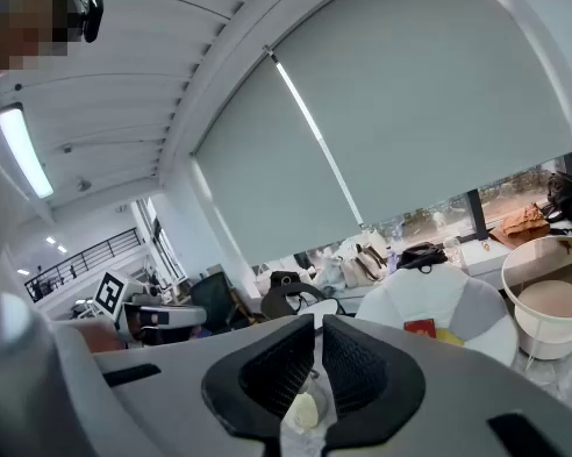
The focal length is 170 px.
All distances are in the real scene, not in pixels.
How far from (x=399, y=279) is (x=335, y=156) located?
97.0 cm

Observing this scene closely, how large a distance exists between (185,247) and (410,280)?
11.658 ft

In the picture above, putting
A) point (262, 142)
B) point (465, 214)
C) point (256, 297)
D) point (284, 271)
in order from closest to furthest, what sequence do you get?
point (465, 214) → point (262, 142) → point (284, 271) → point (256, 297)

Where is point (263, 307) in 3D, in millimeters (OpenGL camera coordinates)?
(-173, -561, -1206)

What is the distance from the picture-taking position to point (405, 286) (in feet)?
2.748

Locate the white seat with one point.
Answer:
[474, 307]

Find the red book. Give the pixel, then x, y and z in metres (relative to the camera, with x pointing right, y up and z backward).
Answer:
[420, 329], at (0.700, -0.555, -0.695)

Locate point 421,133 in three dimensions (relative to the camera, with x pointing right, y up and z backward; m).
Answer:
(0.822, 0.612, -0.819)

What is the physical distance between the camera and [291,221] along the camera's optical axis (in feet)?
5.586

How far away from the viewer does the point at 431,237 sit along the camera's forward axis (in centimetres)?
126.9

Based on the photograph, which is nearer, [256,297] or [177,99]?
[177,99]

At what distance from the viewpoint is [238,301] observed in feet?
8.247

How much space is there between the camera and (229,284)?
258.3cm

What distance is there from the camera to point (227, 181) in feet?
6.864

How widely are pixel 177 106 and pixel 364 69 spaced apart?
2.052 m

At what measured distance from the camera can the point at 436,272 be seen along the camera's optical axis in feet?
2.376

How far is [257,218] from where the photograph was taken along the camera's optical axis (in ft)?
6.486

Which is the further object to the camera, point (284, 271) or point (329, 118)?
point (284, 271)

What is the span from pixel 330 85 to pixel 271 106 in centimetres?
56.8
